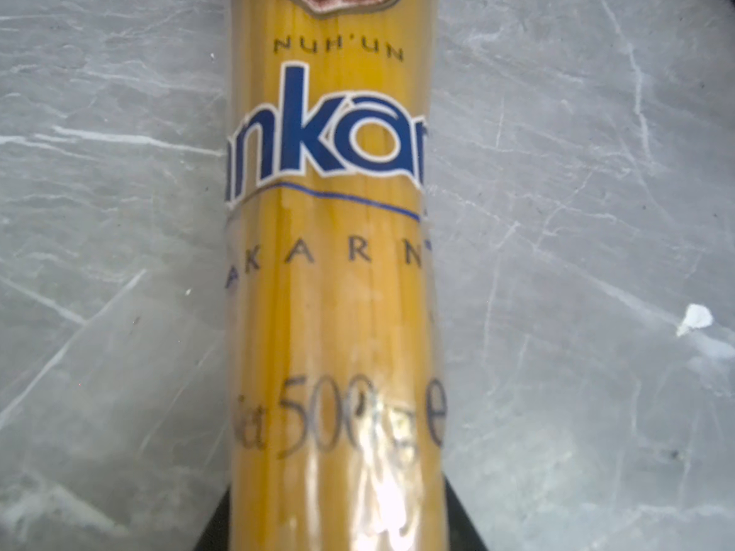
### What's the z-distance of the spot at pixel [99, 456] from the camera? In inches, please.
Depth: 4.4 in.

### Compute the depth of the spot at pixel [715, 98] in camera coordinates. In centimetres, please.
Estimated at 16.3 cm.

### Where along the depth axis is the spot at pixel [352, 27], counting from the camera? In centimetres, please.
The camera is 8.5 cm from the spot at pixel [352, 27].

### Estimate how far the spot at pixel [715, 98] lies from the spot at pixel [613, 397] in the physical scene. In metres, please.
That's roughly 0.118 m.

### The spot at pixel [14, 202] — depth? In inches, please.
Around 5.0 in.

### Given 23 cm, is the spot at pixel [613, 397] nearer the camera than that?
yes

